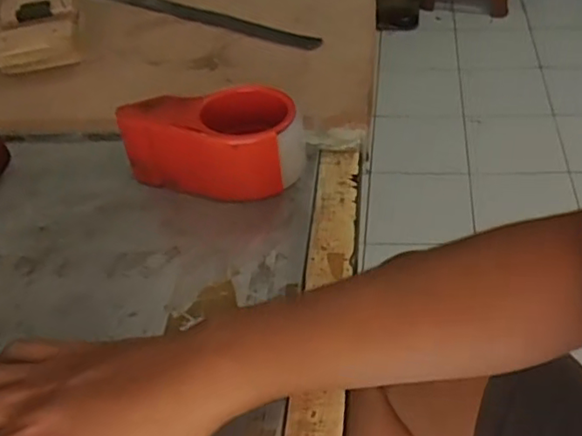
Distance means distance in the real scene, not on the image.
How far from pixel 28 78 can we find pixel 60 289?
32.0 cm

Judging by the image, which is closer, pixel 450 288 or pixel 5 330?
pixel 450 288

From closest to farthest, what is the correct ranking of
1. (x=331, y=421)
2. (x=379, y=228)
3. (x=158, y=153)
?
(x=331, y=421) < (x=158, y=153) < (x=379, y=228)

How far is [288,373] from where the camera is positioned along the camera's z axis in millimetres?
329

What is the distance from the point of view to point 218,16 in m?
0.735

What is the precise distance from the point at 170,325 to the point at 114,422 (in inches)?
4.90

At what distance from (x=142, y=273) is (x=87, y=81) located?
30.6 centimetres

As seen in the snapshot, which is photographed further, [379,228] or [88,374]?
[379,228]

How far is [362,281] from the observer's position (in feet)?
1.187

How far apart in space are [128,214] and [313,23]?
32.7 cm

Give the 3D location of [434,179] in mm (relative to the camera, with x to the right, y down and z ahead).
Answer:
(466, -125, 1938)

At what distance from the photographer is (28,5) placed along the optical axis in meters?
0.728

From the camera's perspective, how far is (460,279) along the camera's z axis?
0.355 m

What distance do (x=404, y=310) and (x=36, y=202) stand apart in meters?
0.343

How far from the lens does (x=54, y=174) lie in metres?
0.575

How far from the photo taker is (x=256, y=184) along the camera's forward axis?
498mm

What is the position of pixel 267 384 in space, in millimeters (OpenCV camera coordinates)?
(-11, 86, 326)

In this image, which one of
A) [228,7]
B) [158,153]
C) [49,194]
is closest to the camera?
[158,153]

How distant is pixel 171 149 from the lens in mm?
492

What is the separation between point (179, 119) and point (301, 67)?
0.684ft

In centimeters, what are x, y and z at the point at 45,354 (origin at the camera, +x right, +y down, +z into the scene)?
(-13.1, 7.5, 36.1)

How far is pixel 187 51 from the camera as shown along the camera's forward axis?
709 millimetres

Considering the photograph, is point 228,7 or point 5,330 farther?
point 228,7
